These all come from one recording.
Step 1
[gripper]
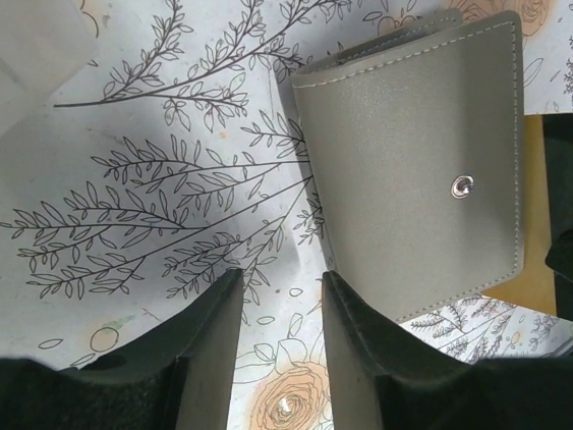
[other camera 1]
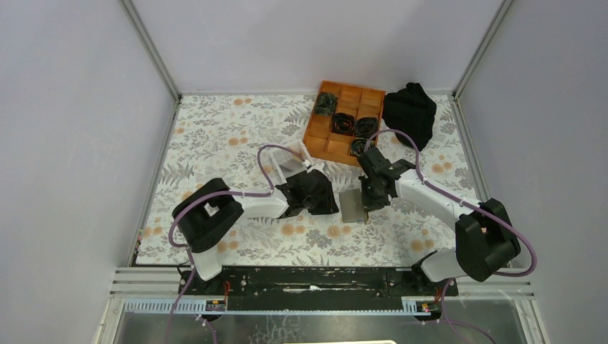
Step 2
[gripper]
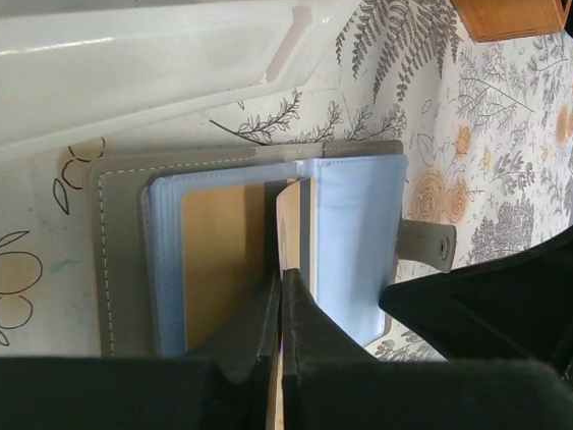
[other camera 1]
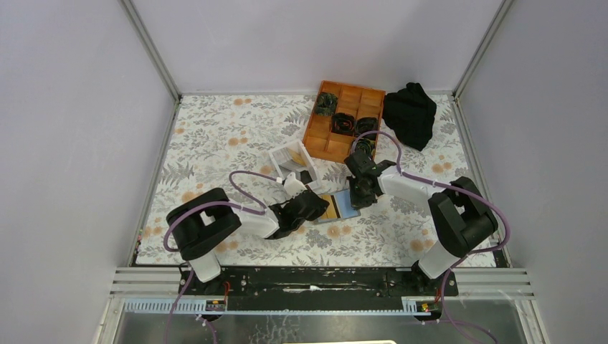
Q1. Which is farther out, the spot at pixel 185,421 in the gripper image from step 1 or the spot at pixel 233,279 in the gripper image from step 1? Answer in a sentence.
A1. Comparing how far the spot at pixel 185,421 in the gripper image from step 1 and the spot at pixel 233,279 in the gripper image from step 1 are from the camera, the farther is the spot at pixel 233,279 in the gripper image from step 1.

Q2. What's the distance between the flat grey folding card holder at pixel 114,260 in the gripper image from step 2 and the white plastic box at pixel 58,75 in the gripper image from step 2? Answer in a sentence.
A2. The 3D distance between the flat grey folding card holder at pixel 114,260 in the gripper image from step 2 and the white plastic box at pixel 58,75 in the gripper image from step 2 comes to 6.6 cm.

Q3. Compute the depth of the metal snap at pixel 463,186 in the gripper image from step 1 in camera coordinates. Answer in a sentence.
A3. The metal snap at pixel 463,186 in the gripper image from step 1 appears at a camera distance of 15.2 cm.

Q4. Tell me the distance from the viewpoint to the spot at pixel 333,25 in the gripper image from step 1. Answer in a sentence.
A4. In camera coordinates, the spot at pixel 333,25 in the gripper image from step 1 has a depth of 14.5 cm.

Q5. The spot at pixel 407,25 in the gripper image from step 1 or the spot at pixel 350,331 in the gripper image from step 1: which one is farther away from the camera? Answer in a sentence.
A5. Depth comparison of the spot at pixel 407,25 in the gripper image from step 1 and the spot at pixel 350,331 in the gripper image from step 1: the farther is the spot at pixel 407,25 in the gripper image from step 1.

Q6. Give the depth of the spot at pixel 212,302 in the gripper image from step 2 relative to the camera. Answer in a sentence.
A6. Along the camera's viewing axis, the spot at pixel 212,302 in the gripper image from step 2 is 14.7 cm out.

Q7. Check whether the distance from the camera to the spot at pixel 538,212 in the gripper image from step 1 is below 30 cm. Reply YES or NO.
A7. YES

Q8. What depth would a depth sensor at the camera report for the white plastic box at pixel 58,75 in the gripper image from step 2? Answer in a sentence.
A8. In camera coordinates, the white plastic box at pixel 58,75 in the gripper image from step 2 has a depth of 7.1 cm.

